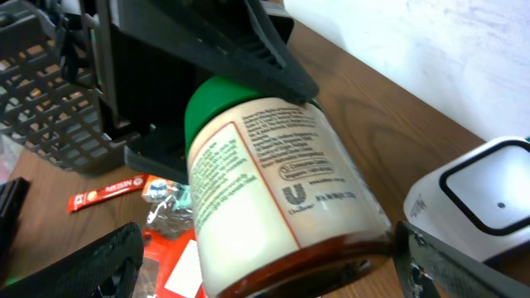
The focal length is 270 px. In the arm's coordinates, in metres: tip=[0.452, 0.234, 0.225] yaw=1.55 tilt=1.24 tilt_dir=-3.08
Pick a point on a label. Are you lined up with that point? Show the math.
Label: at (282, 198)
Going straight down, the gripper lands at: (261, 246)
Error right in the image ≈ 0.012 m
Error up in the image ≈ 0.002 m
Image right, in the arm's axes = (cos(yaw), sin(yaw)) = (cos(1.55), sin(1.55)) = (0.021, 1.000)
Image up, in the arm's axes = (-sin(yaw), cos(yaw)) = (-1.000, 0.021)
Move = error right * image right + error up * image up = 0.012 * (0.021, 1.000) + 0.002 * (-1.000, 0.021) = (-0.002, 0.012) m
New position = tip + move = (0.452, 0.234) + (-0.002, 0.012) = (0.450, 0.246) m
Length of the move = sqrt((-0.002)^2 + 0.012^2) = 0.012 m
Lined up (within 0.02 m)? 0.012 < 0.02, so yes
